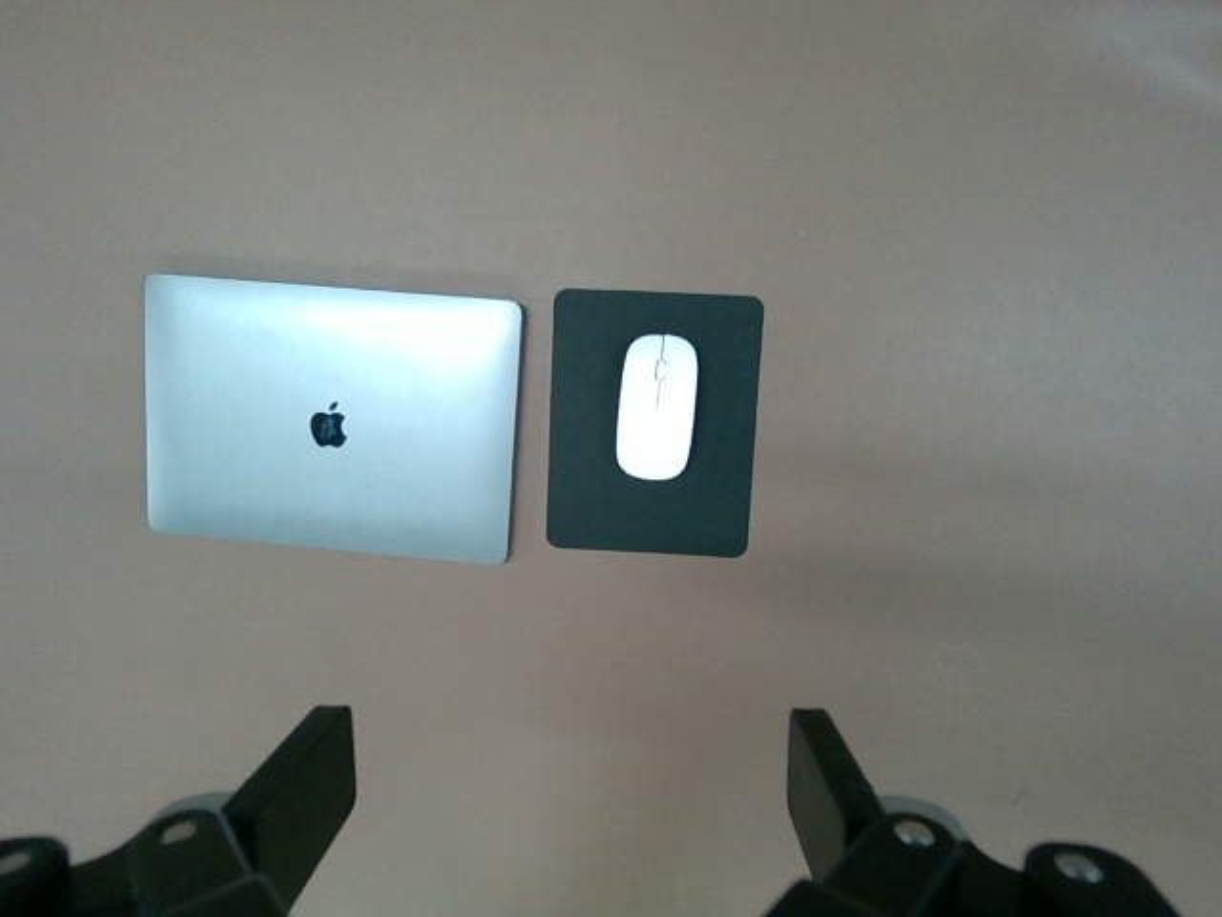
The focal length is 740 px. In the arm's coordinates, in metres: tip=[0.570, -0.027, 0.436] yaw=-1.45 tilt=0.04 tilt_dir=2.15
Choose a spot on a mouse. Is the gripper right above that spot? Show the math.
Mouse: at (655, 425)
Going straight down, the gripper lands at: (625, 485)
Offset right in the image ≈ 0.025 m
Offset up in the image ≈ 0.049 m
Image right, in the arm's axes = (cos(yaw), sin(yaw)) = (cos(-1.45), sin(-1.45)) = (0.121, -0.993)
Image up, in the arm's axes = (-sin(yaw), cos(yaw)) = (0.993, 0.121)
Move = offset right × image right + offset up × image up = 0.025 × (0.121, -0.993) + 0.049 × (0.993, 0.121) = (0.052, -0.019) m
Goal = tip + move = (0.570, -0.027) + (0.052, -0.019) = (0.622, -0.046) m
Length of the move = √(0.052² + (-0.019)²) = 0.055 m
Lined up (within 0.02 m)? 0.055 ≥ 0.02, so no
